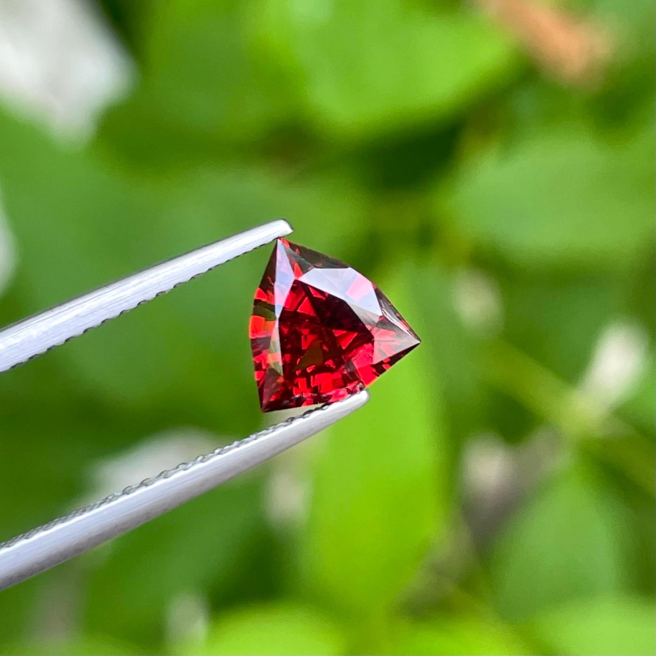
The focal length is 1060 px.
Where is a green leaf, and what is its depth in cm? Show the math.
Location: (378, 489)
Endpoints: (346, 610), (401, 277)
Size in the image = sqrt((401 - 346)^2 + (610 - 277)^2) = 338 px
Physical size: about 4.5 cm
Depth = focal length * physical size / size in the image = 1060 * 4.5 / 338 = 14.1 cm
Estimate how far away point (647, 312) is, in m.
0.190
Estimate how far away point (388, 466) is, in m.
0.140
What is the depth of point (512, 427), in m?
0.182
